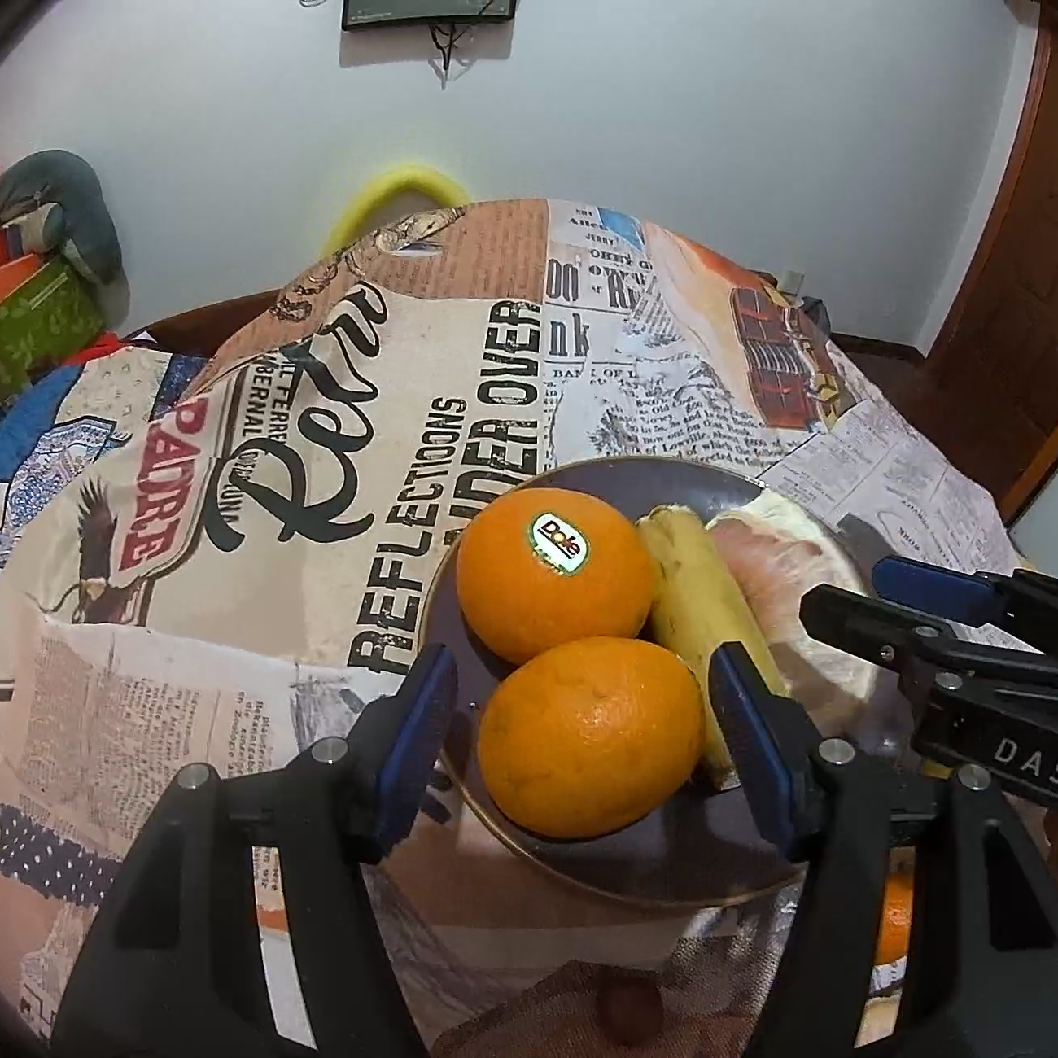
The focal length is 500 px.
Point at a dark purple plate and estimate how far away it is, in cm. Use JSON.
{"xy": [699, 850], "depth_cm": 13.3}
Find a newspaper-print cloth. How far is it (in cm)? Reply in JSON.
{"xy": [469, 351], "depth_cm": 34.9}
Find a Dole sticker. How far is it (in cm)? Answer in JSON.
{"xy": [554, 538], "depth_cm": 14.4}
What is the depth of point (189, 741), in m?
0.12
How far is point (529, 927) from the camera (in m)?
0.12
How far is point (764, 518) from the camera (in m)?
0.22
